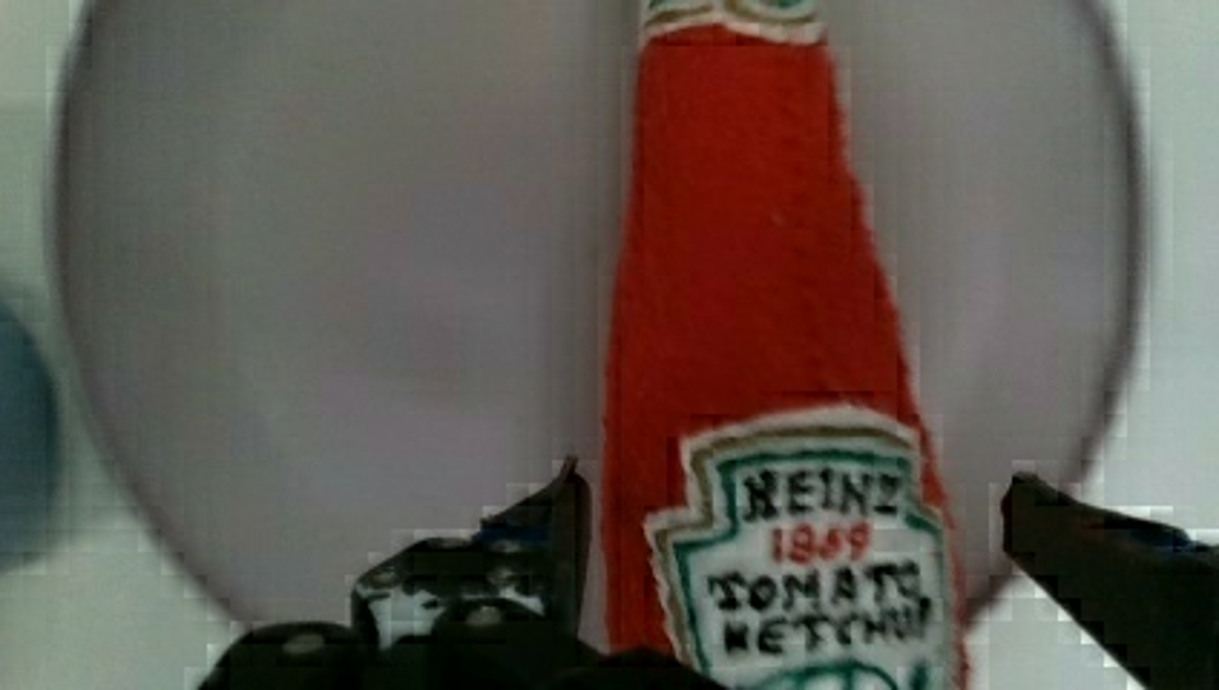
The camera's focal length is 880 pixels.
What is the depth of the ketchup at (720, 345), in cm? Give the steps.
Actual span ≈ 6.1 cm
Opposite edges: (608, 345), (901, 345)
Span in the image = 901 − 608 = 293 px
Depth = focal length × actual span / span in the image = 880 × 6.1 / 293 = 18.3 cm
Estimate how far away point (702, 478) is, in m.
0.18
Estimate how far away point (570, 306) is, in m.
0.22
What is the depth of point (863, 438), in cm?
17.7
